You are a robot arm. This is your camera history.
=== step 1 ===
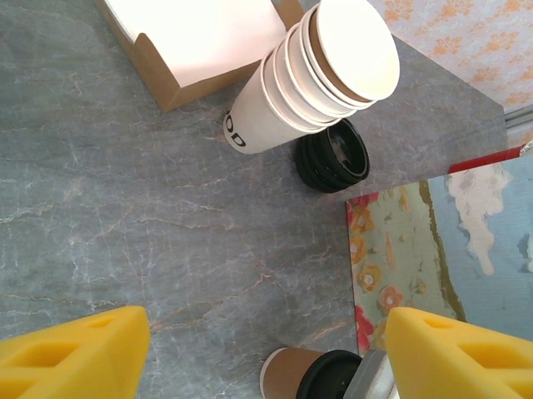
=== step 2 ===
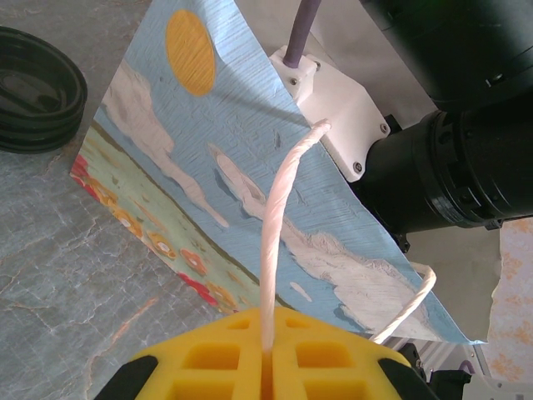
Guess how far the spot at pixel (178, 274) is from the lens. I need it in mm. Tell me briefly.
It's about 344 mm away.
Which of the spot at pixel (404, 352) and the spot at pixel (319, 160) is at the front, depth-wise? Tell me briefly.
The spot at pixel (319, 160), by the look of it.
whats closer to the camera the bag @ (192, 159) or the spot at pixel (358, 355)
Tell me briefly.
That's the spot at pixel (358, 355).
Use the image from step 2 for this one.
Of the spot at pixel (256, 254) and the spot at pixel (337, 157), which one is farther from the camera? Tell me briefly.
The spot at pixel (256, 254), by depth.
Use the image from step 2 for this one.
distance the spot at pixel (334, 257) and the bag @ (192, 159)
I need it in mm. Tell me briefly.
That's roughly 87 mm.
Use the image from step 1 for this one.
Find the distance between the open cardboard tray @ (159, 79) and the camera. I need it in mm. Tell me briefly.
The open cardboard tray @ (159, 79) sits about 316 mm away.
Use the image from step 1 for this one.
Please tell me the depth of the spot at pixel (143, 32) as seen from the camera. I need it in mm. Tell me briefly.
I'd say 318 mm.
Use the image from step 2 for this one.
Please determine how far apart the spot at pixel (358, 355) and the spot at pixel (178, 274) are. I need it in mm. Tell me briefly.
The distance is about 303 mm.
